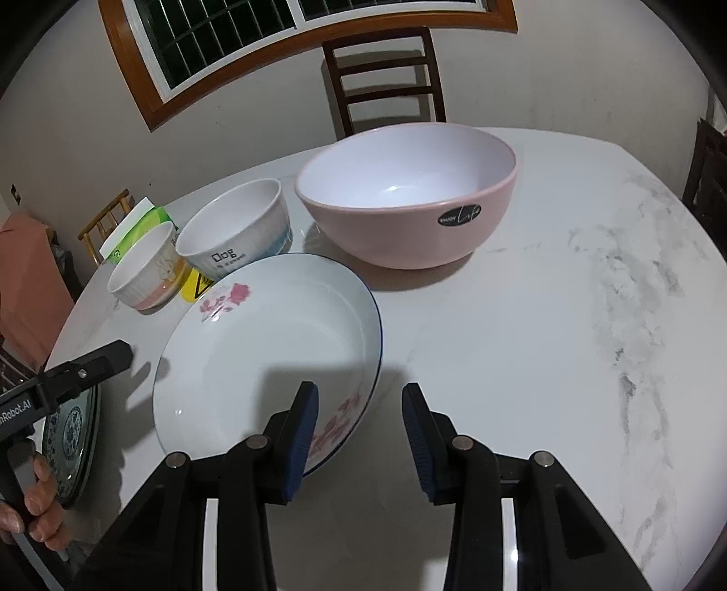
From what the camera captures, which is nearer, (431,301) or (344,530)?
(344,530)

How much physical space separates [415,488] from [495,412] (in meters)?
0.059

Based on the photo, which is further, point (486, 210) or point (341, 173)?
point (341, 173)

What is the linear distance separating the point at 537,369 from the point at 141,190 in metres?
1.658

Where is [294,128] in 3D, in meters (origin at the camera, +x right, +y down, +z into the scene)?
(-0.244, -0.712, 0.875)

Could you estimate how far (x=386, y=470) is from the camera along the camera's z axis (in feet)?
0.419

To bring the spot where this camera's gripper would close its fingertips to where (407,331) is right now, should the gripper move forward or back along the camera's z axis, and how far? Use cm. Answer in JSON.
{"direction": "forward", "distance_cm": 4.7}

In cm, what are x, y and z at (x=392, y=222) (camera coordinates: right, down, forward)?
(1.6, -4.3, 12.4)

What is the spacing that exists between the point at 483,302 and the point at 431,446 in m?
0.128

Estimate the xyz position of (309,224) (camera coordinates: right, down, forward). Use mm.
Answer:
(-52, -96, 283)

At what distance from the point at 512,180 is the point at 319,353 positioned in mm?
157

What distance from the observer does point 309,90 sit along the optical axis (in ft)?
2.477

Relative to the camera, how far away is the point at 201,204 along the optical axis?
45.0cm

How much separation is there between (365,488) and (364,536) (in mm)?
28

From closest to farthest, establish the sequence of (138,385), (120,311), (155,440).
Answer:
(155,440) → (138,385) → (120,311)

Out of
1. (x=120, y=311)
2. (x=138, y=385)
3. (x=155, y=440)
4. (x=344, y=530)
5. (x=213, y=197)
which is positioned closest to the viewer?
(x=344, y=530)

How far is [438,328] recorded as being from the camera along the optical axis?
172 mm

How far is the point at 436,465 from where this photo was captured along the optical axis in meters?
0.067

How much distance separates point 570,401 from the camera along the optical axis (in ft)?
0.392

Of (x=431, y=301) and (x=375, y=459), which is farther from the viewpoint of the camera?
(x=431, y=301)

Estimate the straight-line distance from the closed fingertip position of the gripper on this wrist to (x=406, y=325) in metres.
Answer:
0.065

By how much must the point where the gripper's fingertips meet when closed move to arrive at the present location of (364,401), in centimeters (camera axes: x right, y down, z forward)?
(0.1, 0.4, -0.2)

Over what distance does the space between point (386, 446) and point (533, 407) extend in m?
0.084

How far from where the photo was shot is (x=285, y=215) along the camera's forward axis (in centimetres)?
22.8

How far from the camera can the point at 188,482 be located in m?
0.055

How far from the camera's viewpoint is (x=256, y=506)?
0.167 ft

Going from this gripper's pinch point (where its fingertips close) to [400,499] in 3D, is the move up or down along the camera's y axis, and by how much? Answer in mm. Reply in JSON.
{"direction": "down", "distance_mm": 55}
